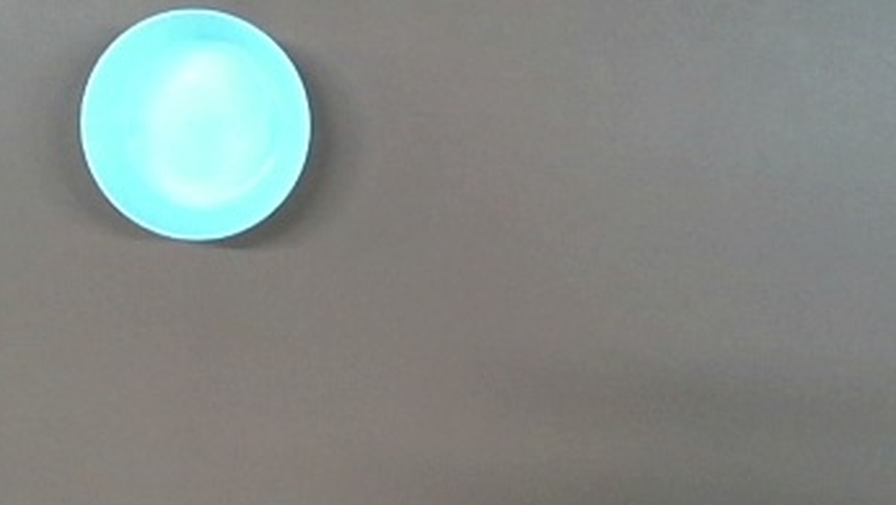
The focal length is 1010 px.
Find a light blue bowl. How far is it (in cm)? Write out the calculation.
Position in the image: (195, 99)
Edge pixels: (195, 9), (195, 239)
Span in the image = 239 − 9 = 230 px
Real span ≈ 12.2 cm
Depth = focal length × real span ÷ span in the image = 1010 × 12.2 ÷ 230 = 53.6 cm
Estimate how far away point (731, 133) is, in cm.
56.2
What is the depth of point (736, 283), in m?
0.57
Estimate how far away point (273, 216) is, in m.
0.57
